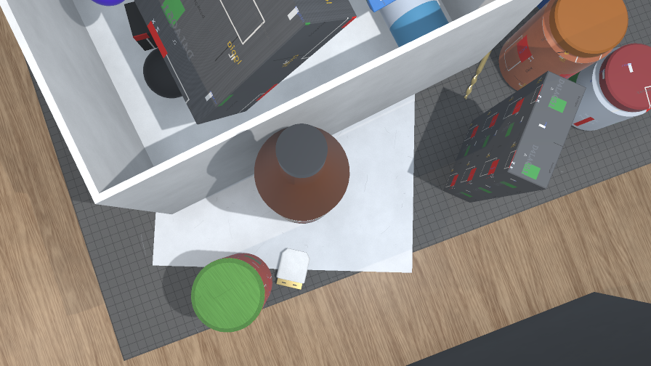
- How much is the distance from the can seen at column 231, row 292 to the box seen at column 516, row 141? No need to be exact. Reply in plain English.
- About 28 cm.
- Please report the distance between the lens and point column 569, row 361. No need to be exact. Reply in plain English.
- The camera is 101 cm from point column 569, row 361.
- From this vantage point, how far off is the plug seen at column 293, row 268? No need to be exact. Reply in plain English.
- It's about 58 cm away.
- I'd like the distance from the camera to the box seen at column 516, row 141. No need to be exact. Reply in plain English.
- 42 cm, roughly.
